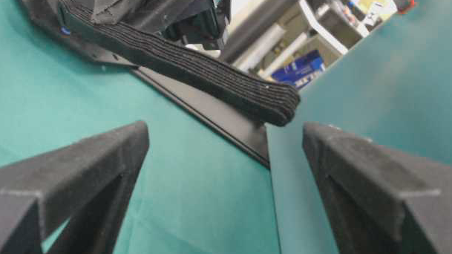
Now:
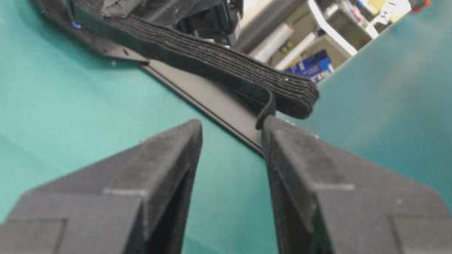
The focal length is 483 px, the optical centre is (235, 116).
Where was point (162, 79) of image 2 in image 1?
[152, 82]
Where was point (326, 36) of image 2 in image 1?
[317, 35]
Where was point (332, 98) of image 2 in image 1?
[321, 99]
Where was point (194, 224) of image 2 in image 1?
[185, 226]
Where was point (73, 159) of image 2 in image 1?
hidden
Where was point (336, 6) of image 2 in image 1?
[327, 6]
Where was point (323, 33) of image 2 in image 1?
[315, 33]
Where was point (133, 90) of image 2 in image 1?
[123, 94]
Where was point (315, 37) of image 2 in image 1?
[307, 37]
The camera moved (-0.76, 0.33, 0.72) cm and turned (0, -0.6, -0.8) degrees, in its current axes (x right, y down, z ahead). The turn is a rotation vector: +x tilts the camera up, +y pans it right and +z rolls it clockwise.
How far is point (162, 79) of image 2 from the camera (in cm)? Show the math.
In image 1: (152, 82)
Lens distortion: small
With the camera's turn undone = (152, 82) rotated by (0, 0.6, 0.8) degrees = (158, 81)
Disparity in x = 158 - 162 = -4 px, too small to triangulate
Depth: about 68.8 cm
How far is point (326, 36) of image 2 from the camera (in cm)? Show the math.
In image 1: (317, 35)
Lens distortion: small
With the camera's turn undone = (317, 35) rotated by (0, 0.6, 0.8) degrees = (323, 36)
Disparity in x = 323 - 326 = -3 px, too small to triangulate
Depth: about 225.8 cm
